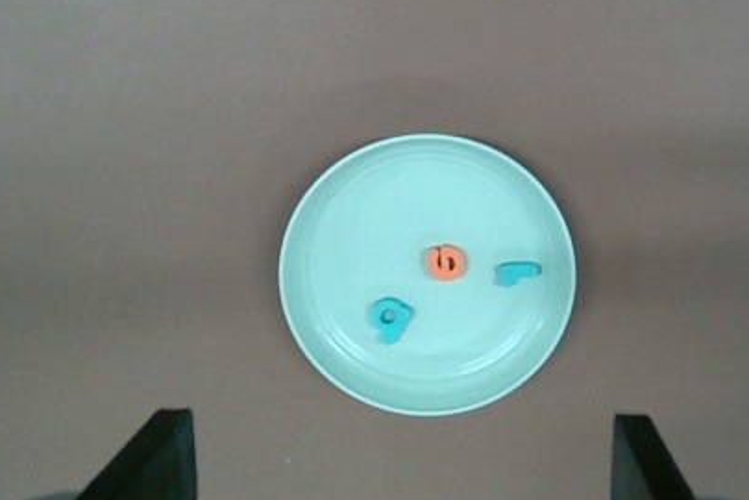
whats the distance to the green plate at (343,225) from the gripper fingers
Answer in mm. 333 mm
